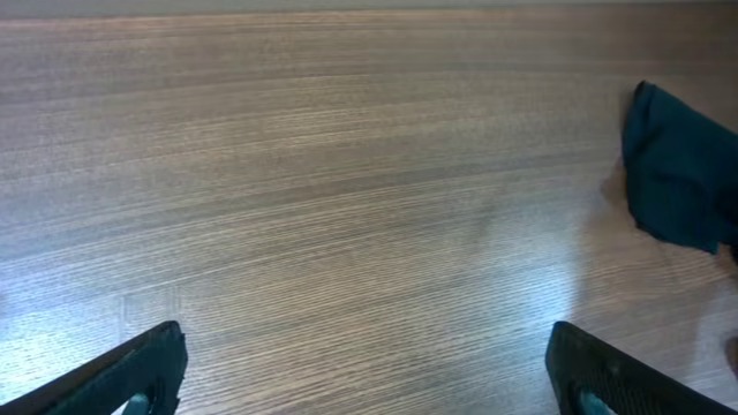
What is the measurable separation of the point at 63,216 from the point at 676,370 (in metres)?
0.52

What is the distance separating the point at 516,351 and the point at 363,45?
1.112 ft

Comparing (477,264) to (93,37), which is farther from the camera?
(93,37)

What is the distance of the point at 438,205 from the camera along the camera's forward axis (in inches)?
13.59

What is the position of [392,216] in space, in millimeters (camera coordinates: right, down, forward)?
(20, 7, 333)

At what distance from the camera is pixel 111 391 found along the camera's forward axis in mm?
69

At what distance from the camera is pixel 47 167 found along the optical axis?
29.6 cm

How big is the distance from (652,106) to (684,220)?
14.3 centimetres

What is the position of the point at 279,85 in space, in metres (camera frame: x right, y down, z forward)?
(-0.089, -0.121, 0.369)

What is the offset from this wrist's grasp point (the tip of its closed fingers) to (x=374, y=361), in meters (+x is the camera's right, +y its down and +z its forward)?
(0.004, 0.081, 0.185)

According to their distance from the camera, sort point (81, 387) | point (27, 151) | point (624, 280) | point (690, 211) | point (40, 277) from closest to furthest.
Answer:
point (81, 387) → point (40, 277) → point (27, 151) → point (624, 280) → point (690, 211)

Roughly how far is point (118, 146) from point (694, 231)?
55.3 centimetres

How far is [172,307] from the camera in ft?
0.89

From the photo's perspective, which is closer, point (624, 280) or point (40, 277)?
point (40, 277)

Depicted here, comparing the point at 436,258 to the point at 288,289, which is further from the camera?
the point at 436,258

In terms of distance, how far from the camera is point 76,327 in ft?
0.84

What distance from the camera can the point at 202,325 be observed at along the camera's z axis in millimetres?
270

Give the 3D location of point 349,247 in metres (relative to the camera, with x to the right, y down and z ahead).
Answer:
(-0.016, 0.033, 0.314)

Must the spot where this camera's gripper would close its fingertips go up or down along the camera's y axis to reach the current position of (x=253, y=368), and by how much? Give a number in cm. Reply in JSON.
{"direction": "down", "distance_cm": 8.0}

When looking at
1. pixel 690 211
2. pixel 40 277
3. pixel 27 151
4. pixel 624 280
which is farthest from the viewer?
pixel 690 211

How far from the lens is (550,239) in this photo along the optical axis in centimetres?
35.2

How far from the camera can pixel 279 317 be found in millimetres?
281

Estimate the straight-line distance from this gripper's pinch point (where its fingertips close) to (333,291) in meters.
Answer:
0.21

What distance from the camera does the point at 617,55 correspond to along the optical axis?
1.599 ft

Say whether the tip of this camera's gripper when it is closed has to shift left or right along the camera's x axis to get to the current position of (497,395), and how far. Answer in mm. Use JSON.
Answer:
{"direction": "right", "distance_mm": 99}

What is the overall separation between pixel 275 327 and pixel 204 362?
52mm

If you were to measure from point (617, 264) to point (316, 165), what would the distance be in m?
0.30
